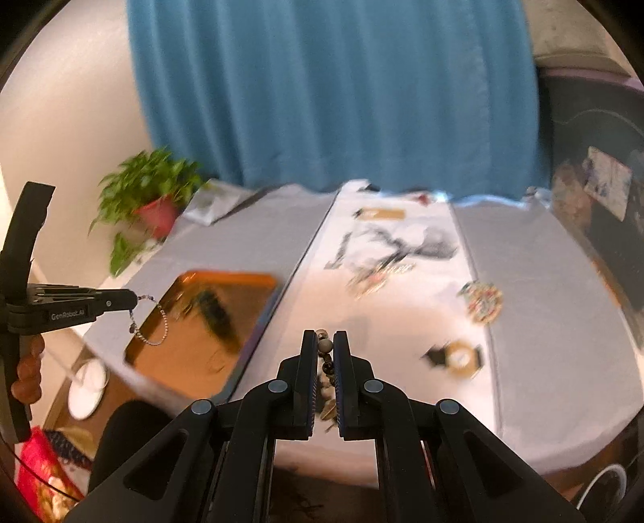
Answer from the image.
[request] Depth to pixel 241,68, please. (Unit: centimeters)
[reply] 50.1
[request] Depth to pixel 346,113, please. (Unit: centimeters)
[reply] 58.1
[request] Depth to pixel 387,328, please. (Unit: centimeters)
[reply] 32.2
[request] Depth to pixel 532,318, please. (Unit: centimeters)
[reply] 27.0
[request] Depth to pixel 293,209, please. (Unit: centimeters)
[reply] 67.6
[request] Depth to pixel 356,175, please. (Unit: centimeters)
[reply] 70.2
